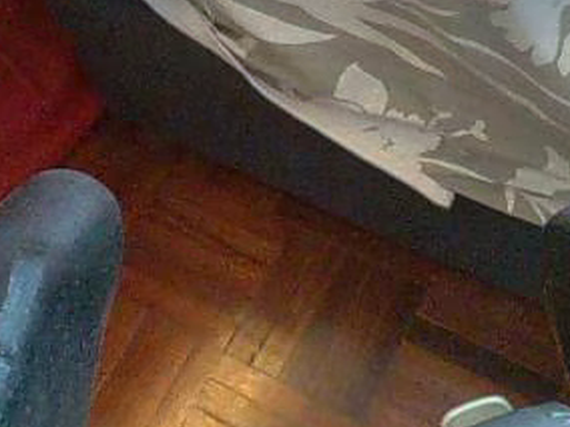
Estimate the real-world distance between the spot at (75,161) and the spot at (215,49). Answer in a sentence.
The Euclidean distance from the spot at (75,161) to the spot at (215,49) measures 318 millimeters.
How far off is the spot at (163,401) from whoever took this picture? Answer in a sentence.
Seen from the camera, the spot at (163,401) lies at a depth of 685 millimeters.
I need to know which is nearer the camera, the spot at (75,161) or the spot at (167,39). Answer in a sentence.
Of the spot at (75,161) and the spot at (167,39), the one in front from the camera's view is the spot at (167,39).
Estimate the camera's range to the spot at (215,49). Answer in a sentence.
Seen from the camera, the spot at (215,49) lies at a depth of 524 millimeters.
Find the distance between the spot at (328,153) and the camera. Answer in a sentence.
The spot at (328,153) appears at a camera distance of 586 millimeters.
